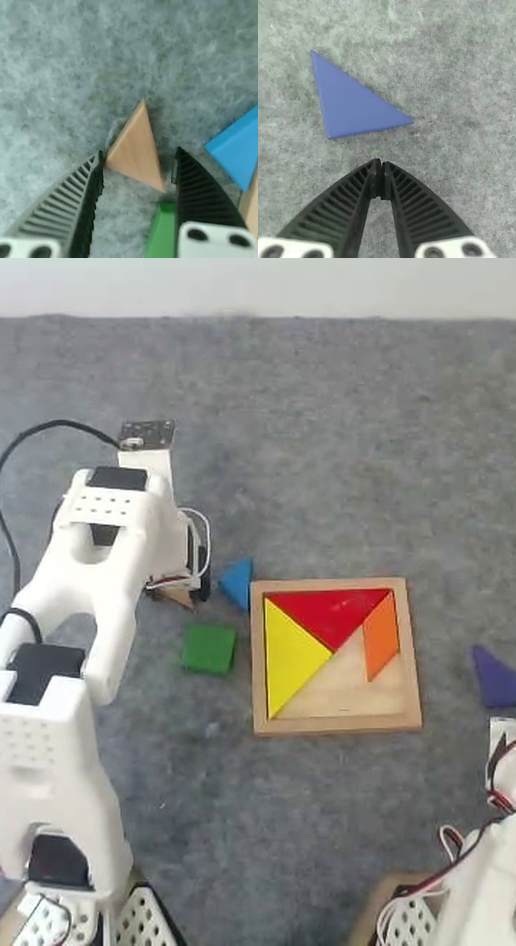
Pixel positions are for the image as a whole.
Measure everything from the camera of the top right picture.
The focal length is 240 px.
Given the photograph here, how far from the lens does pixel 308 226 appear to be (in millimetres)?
86

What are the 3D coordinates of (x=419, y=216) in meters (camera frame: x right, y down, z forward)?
(0.012, 0.032, 0.091)

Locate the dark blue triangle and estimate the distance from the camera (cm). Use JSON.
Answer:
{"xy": [347, 107], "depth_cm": 12.8}

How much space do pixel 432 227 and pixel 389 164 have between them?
4.7cm

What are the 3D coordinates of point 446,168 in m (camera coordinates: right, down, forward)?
(0.035, 0.023, 0.144)

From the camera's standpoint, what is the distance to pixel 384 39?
14.3cm

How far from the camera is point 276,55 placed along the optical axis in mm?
134

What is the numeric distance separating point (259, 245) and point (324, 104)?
0.233 feet

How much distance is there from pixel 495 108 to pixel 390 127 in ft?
0.23

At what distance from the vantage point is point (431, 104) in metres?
0.14

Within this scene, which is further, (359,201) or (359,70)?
(359,70)

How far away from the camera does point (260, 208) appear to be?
12.7cm

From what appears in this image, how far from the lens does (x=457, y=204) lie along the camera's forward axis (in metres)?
0.14

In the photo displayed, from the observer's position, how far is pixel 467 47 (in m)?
0.15

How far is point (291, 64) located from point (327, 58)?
0.063 feet

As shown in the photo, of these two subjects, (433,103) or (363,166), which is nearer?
(363,166)

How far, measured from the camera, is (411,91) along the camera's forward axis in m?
0.14

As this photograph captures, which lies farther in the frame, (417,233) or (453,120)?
(453,120)
